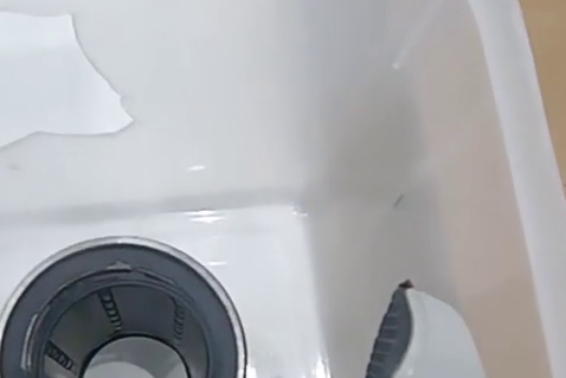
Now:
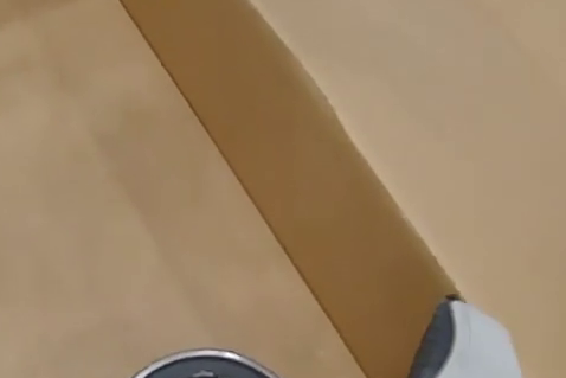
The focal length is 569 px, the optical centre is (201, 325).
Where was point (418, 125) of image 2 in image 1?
out of view
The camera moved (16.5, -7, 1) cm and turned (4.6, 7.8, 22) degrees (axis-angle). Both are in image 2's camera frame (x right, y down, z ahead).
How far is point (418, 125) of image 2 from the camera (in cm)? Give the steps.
Match in image 1: out of view, so can't triangulate
Depth ≈ 18.3 cm
